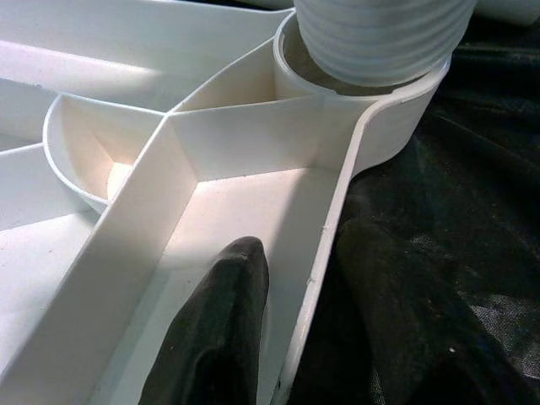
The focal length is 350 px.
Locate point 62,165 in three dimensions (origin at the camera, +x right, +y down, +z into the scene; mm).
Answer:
(-74, -13, 120)

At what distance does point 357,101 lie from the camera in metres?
0.10

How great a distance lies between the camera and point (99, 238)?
0.10 metres

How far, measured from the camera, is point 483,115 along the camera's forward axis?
135 mm

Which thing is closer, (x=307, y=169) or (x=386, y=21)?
(x=386, y=21)

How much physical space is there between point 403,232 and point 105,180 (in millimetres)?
116

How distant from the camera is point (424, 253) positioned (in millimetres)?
108

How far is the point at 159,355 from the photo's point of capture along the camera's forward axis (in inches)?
2.45

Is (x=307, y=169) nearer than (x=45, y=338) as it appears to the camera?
No

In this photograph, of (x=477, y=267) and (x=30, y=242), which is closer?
(x=477, y=267)

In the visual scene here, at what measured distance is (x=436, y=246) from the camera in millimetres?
109

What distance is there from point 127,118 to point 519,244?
0.458 feet

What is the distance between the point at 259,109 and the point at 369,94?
3.4 cm

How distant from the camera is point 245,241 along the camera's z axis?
0.314 feet

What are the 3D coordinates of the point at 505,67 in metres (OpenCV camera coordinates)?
(0.094, -0.054, 0.136)

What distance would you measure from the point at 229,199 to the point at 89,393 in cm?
7.7

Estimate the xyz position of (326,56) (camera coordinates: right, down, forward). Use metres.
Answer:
(0.015, -0.042, 0.098)

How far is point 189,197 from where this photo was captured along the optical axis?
138 mm

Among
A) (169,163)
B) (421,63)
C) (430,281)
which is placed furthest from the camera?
(169,163)

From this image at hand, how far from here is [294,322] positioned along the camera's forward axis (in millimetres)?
99

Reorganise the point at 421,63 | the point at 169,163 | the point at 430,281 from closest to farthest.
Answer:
the point at 430,281
the point at 421,63
the point at 169,163

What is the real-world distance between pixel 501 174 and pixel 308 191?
0.07m

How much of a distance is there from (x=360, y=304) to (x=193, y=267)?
0.210 feet
